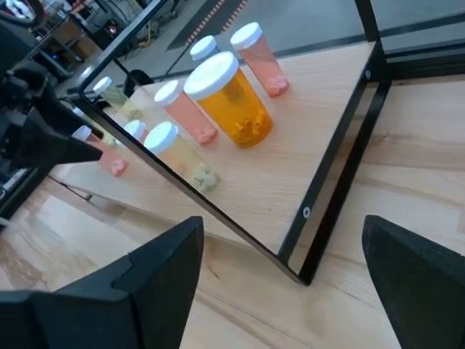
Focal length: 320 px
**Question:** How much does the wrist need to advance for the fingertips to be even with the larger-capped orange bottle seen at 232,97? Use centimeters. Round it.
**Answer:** Around 12 cm

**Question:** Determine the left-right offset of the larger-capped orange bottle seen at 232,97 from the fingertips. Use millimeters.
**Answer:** Left by 22 mm

